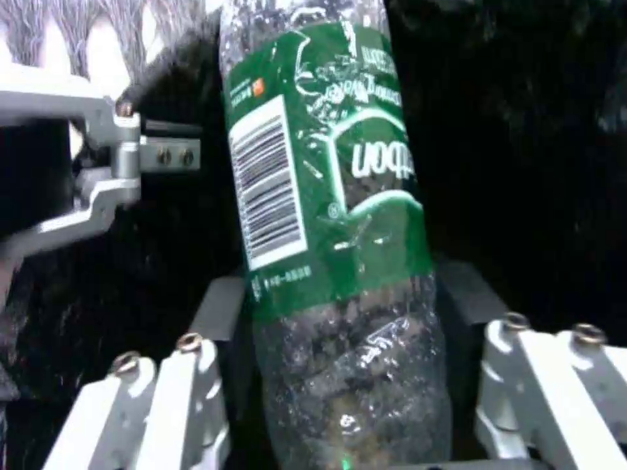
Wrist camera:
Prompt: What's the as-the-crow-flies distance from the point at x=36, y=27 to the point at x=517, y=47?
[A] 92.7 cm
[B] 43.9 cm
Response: [B] 43.9 cm

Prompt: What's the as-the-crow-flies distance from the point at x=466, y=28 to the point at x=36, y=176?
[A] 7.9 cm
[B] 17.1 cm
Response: [B] 17.1 cm

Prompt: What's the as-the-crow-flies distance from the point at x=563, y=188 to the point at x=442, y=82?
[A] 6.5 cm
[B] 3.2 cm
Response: [A] 6.5 cm

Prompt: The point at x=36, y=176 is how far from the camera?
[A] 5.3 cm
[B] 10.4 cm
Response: [B] 10.4 cm

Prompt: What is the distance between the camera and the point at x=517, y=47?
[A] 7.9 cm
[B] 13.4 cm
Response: [B] 13.4 cm

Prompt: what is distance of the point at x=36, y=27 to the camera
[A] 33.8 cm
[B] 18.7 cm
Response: [A] 33.8 cm

